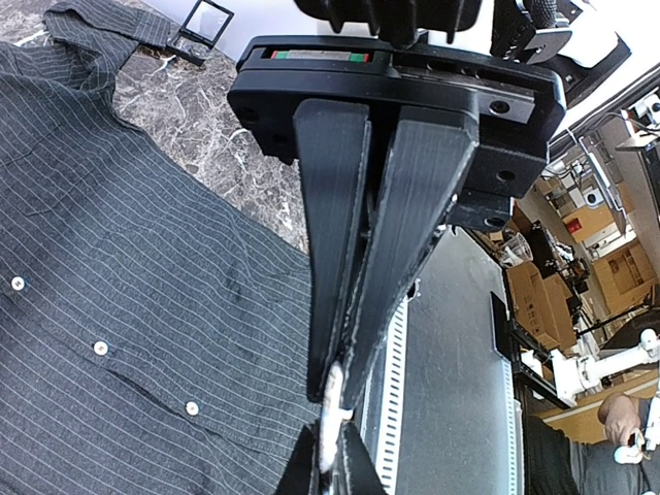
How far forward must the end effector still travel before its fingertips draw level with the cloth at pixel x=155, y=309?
about 7.0 in
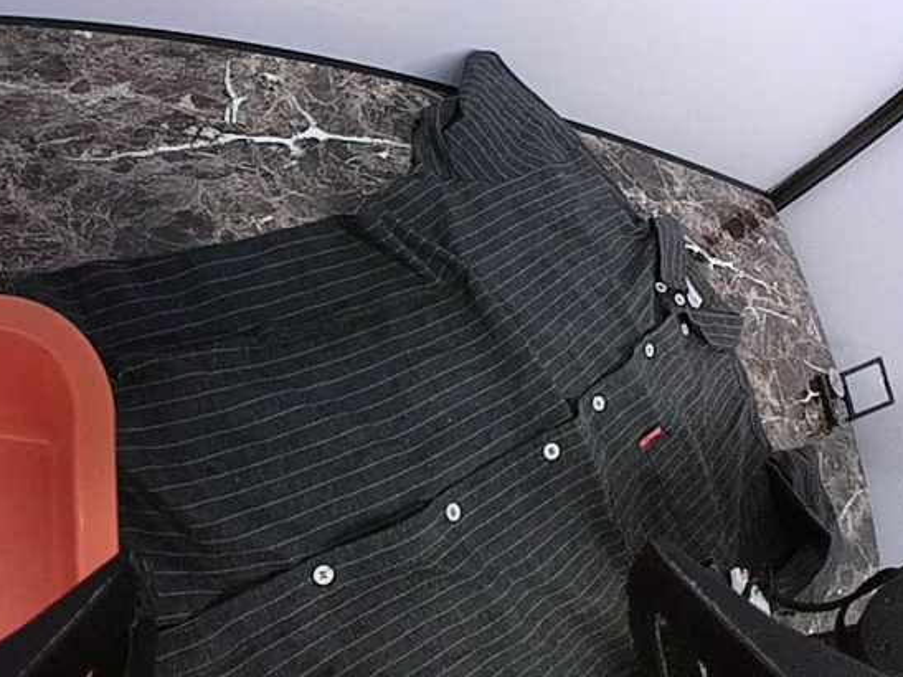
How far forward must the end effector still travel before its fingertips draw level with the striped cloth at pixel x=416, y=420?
about 8.8 in
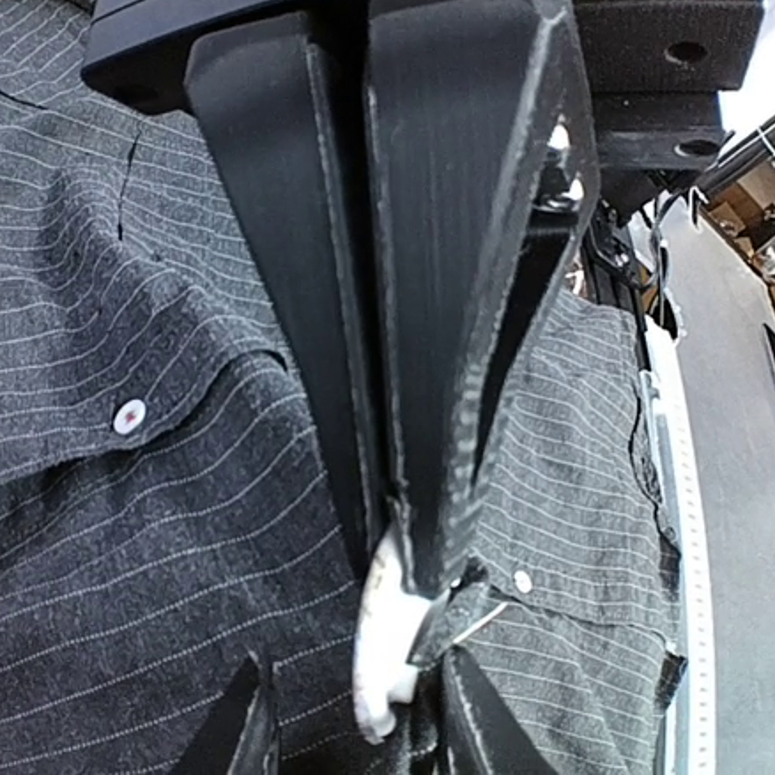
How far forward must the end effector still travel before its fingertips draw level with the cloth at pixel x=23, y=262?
about 5.9 in
